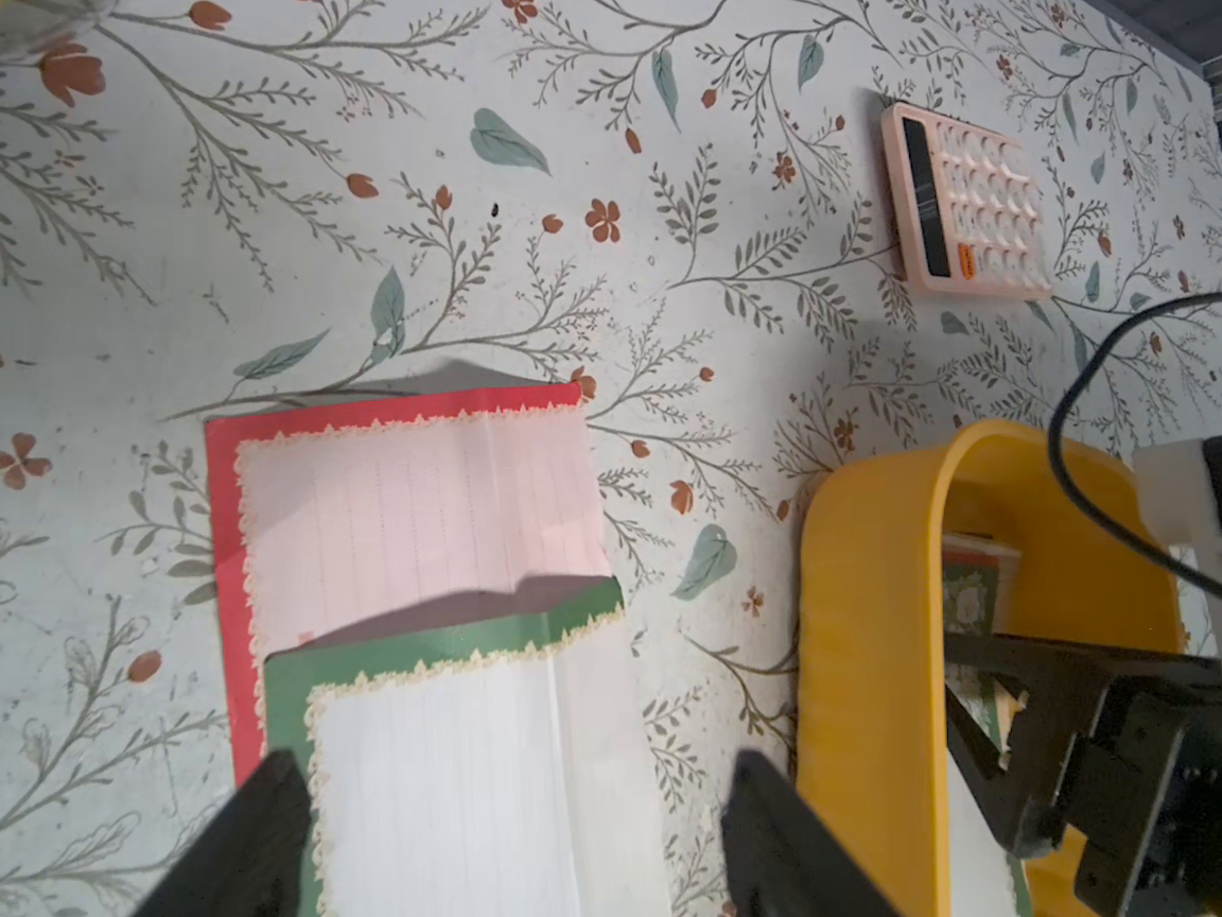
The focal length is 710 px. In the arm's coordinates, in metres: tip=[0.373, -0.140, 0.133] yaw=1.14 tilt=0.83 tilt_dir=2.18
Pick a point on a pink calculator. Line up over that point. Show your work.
Pink calculator: pixel (969, 203)
Where the gripper would land: (311, 672)
Error right in the image ≈ 0.310 m
Error up in the image ≈ 0.185 m
Image right, in the arm's axes = (cos(yaw), sin(yaw)) = (cos(1.14), sin(1.14)) = (0.418, 0.909)
Image up, in the arm's axes = (-sin(yaw), cos(yaw)) = (-0.909, 0.418)
Move = error right * image right + error up * image up = 0.310 * (0.418, 0.909) + 0.185 * (-0.909, 0.418) = (-0.039, 0.359) m
Target = tip + move = (0.373, -0.140) + (-0.039, 0.359) = (0.334, 0.219) m
Distance to move = sqrt((-0.039)^2 + 0.359^2) = 0.361 m
Lined up to begin with (within 0.02 m)? 0.361 >= 0.02, so no
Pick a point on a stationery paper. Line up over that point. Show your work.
Stationery paper: pixel (481, 870)
Where the gripper would land: (311, 672)
Error right in the image ≈ 0.051 m
Error up in the image ≈ -0.054 m
Image right, in the arm's axes = (cos(yaw), sin(yaw)) = (cos(1.14), sin(1.14)) = (0.418, 0.909)
Image up, in the arm's axes = (-sin(yaw), cos(yaw)) = (-0.909, 0.418)
Move = error right * image right + error up * image up = 0.051 * (0.418, 0.909) + (-0.054) * (-0.909, 0.418) = (0.070, 0.024) m
Target = tip + move = (0.373, -0.140) + (0.070, 0.024) = (0.443, -0.116) m
Distance to move = sqrt(0.070^2 + 0.024^2) = 0.074 m
Lined up to begin with (within 0.02 m)? 0.074 >= 0.02, so no
